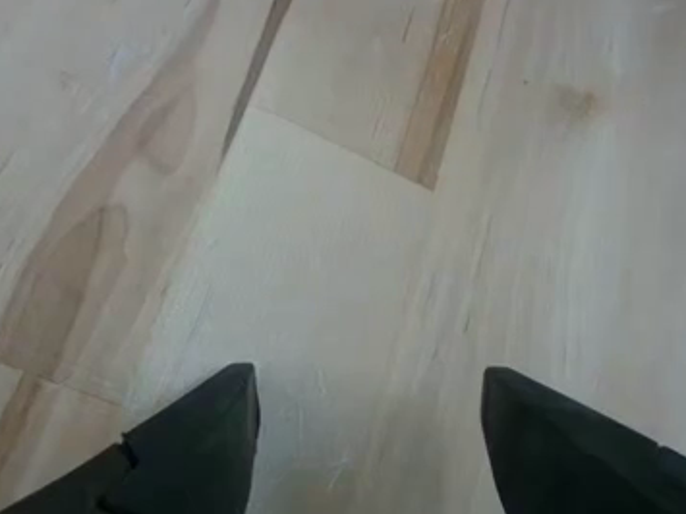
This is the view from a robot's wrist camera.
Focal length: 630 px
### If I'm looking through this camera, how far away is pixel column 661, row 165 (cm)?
17.4 centimeters

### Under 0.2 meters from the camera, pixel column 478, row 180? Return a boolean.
true

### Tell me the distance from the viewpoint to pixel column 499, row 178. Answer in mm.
149 millimeters

